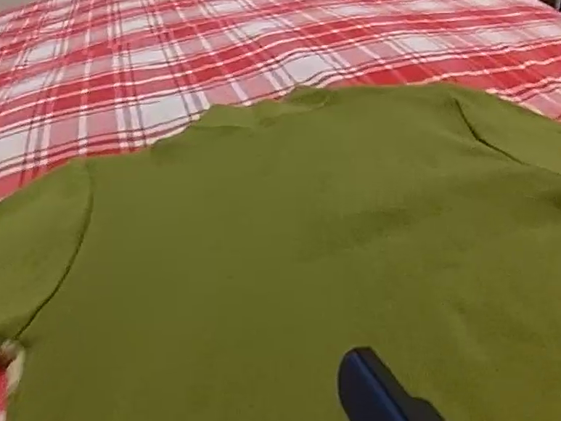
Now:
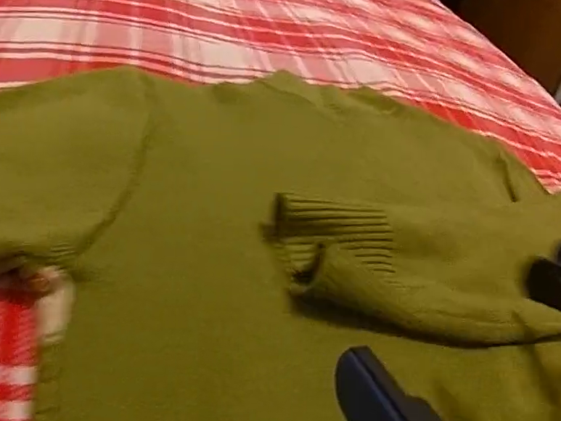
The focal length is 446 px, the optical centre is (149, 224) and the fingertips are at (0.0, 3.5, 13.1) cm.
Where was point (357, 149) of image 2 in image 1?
[291, 152]
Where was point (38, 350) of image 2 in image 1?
[6, 400]
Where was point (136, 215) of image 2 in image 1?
[73, 285]
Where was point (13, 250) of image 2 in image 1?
out of view
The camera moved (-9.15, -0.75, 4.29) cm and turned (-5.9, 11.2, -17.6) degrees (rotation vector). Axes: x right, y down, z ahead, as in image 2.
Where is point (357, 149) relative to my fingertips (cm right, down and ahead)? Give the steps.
Match in image 1: (291, 152)
Lens distortion: too large to triangulate
Depth ≈ 27.8 cm
Right of the camera ≈ 14.2 cm
Down from the camera ≈ -5.1 cm
Offset = (right, down, depth) - fingertips = (14.2, -5.1, 27.8) - (0.0, 3.5, 13.1) = (14.2, -8.6, 14.7) cm
Would closing now pinch that exact spot? no
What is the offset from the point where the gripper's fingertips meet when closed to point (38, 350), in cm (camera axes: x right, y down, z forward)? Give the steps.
Match in image 1: (6, 400)
Lens distortion: too large to triangulate
Depth ≈ 14.6 cm
Right of the camera ≈ -3.8 cm
Down from the camera ≈ 4.4 cm
Offset = (right, down, depth) - fingertips = (-3.8, 4.4, 14.6) - (0.0, 3.5, 13.1) = (-3.8, 0.9, 1.5) cm
Would closing now pinch that exact spot? maybe
